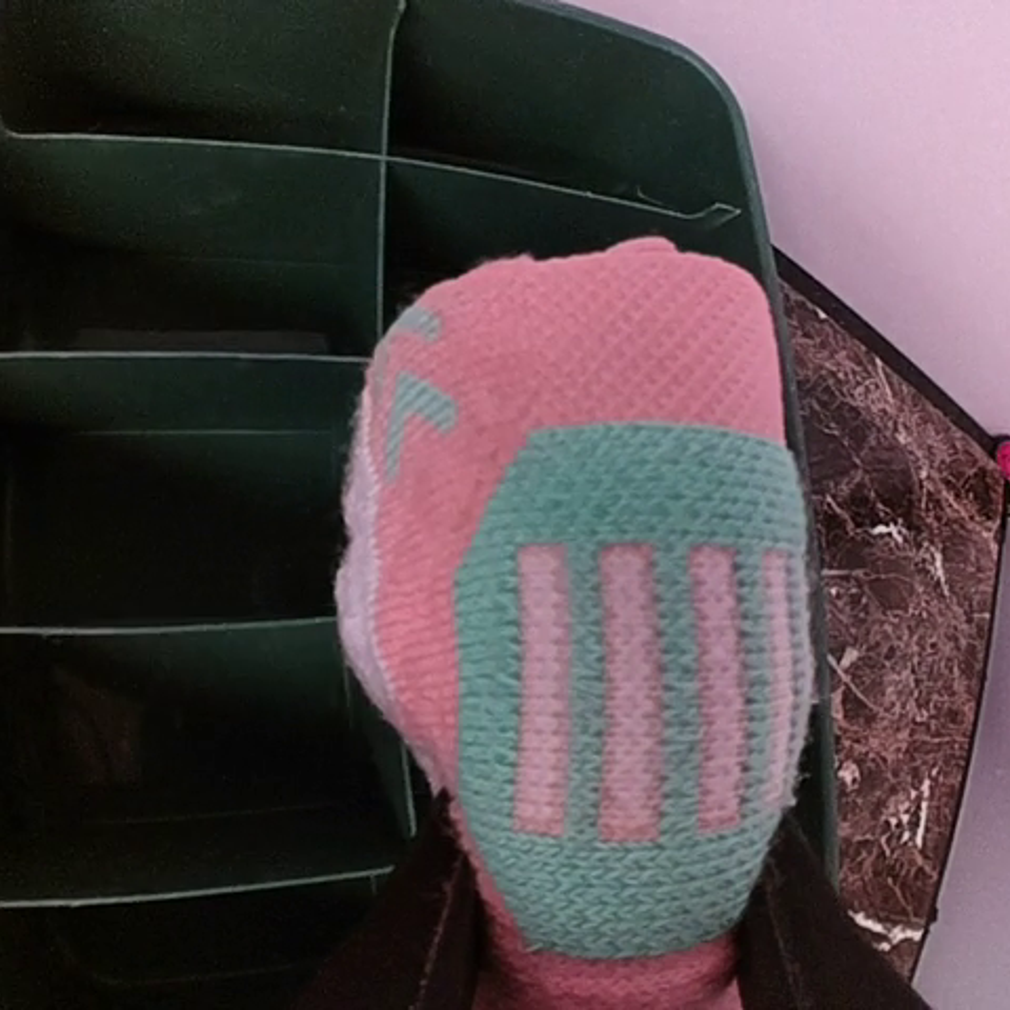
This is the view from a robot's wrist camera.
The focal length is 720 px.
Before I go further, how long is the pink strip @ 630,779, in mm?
24

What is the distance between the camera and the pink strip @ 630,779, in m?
0.055

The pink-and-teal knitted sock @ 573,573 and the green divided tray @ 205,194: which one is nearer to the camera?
pink-and-teal knitted sock

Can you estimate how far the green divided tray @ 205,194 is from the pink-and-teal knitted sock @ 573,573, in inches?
7.0

